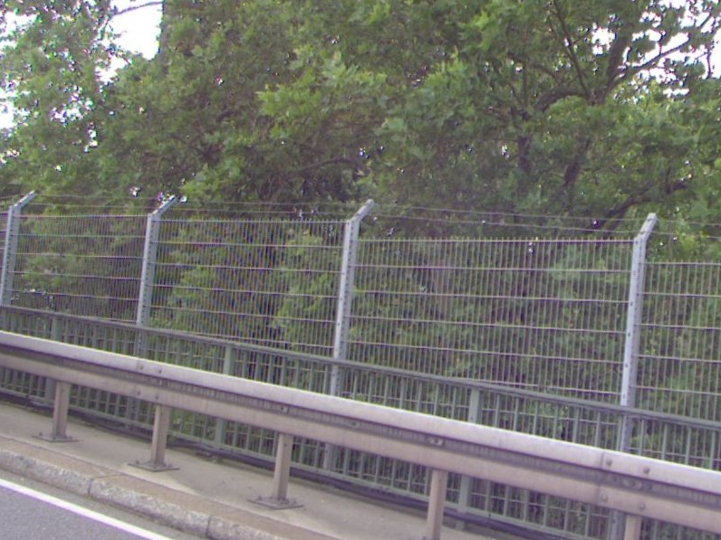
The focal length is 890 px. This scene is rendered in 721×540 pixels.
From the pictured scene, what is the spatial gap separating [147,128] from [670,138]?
918cm

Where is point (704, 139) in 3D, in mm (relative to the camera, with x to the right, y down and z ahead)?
(2679, -982, 6729)

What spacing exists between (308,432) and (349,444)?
38 centimetres

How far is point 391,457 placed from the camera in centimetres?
562

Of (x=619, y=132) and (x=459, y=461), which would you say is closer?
(x=459, y=461)

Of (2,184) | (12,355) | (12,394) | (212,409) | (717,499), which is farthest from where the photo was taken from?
(2,184)

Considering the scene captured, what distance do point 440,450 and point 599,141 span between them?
3.42 meters

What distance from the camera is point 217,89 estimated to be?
13131 mm

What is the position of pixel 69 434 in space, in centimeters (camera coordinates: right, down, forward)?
(-255, 142, 834)

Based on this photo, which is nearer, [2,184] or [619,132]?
[619,132]

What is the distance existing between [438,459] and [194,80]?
28.3ft

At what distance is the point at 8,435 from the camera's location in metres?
8.08

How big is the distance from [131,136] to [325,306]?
15.3 ft

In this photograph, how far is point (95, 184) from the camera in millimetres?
14334

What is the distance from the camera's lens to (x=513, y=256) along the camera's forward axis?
936cm

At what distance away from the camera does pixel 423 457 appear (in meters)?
5.48

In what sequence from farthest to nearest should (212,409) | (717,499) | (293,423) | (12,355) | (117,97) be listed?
(117,97) → (12,355) → (212,409) → (293,423) → (717,499)

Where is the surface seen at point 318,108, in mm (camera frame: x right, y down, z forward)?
(-390, -1571, 9408)

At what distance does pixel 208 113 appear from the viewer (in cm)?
1265

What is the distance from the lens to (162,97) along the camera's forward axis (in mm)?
13543

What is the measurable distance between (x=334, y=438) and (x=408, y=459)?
593 mm

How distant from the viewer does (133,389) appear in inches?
288

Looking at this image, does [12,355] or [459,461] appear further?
[12,355]
